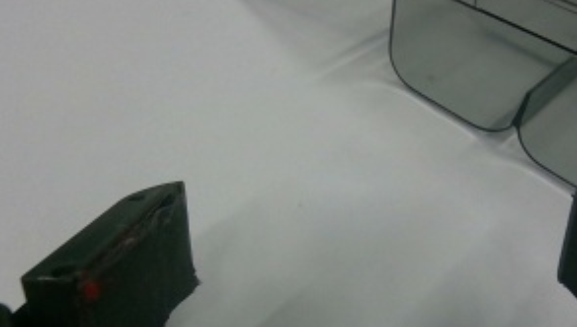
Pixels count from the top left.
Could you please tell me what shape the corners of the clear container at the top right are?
The corners of the clear container are rounded.
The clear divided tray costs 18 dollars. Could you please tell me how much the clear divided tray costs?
The clear divided tray costs 18 dollars.
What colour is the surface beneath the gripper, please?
The surface is white, looking slightly grey in the dim light.
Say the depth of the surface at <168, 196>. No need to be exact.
Around 9 centimeters
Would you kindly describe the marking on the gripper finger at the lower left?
A small red spot
